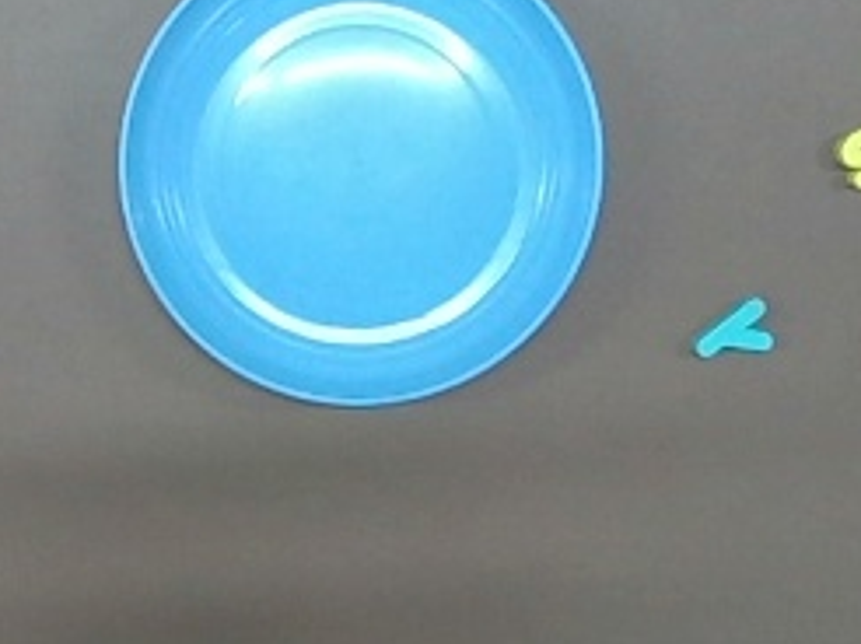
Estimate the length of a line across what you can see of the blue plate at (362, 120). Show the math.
True size ~ 19.6 cm
Edges: (120, 162), (600, 162)
Size in pixels = 600 - 120 = 480 px
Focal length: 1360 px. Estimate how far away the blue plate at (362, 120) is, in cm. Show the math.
Depth = focal length * true size / size in pixels = 1360 * 19.6 / 480 = 55.5 cm
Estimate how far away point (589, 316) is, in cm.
58.8
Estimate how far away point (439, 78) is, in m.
0.568
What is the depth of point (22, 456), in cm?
59.8
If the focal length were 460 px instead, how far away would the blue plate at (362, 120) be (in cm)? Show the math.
Depth = focal length * true size / size in pixels = 460 * 19.6 / 480 = 18.8 cm
